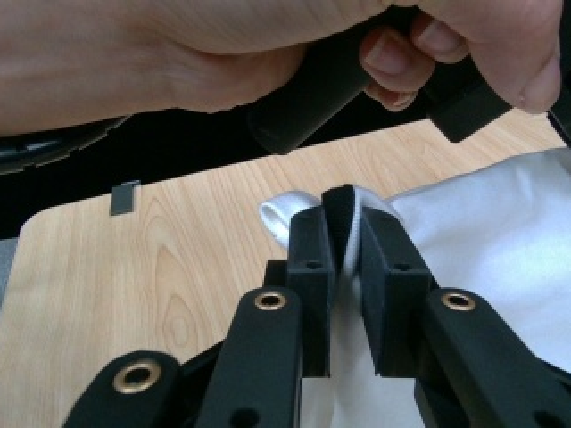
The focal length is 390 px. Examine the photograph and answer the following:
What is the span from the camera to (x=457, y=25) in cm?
6.9

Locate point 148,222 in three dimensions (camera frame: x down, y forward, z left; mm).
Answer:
(7, 365, 126)

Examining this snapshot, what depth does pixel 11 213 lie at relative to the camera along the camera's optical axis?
1124mm

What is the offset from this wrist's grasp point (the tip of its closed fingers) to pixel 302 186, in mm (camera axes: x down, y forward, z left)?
(-34, 278, -3)

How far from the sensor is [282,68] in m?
0.103

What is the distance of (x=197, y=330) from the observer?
274 mm

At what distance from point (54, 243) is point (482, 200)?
13.77 inches

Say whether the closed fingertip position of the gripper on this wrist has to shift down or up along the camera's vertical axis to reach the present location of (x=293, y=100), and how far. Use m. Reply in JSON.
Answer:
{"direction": "up", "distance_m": 0.044}

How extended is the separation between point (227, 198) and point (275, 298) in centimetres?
30.1

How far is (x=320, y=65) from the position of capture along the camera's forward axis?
111mm

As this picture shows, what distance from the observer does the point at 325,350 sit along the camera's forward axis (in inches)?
3.73

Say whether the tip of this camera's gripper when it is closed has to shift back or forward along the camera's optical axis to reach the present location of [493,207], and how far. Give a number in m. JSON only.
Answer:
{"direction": "forward", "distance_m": 0.038}

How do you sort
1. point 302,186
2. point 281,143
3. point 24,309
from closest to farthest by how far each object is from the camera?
point 281,143 → point 24,309 → point 302,186

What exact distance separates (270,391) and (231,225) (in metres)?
0.296

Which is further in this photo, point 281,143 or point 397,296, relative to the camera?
point 281,143

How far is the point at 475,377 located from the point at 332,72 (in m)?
0.085

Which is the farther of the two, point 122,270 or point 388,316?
point 122,270

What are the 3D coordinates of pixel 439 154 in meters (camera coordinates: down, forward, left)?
(-0.066, 0.417, -0.170)

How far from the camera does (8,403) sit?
0.808 ft

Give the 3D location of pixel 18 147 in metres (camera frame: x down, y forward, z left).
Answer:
(-0.014, 0.083, 0.055)

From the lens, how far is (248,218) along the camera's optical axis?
0.360m

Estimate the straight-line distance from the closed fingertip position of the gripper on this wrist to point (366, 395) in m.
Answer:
0.053

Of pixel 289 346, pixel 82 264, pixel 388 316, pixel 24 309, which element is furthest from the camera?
pixel 82 264

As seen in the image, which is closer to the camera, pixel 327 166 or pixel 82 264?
pixel 82 264

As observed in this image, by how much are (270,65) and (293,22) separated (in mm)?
27

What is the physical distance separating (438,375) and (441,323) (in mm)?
13

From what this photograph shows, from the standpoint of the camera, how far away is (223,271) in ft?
1.025
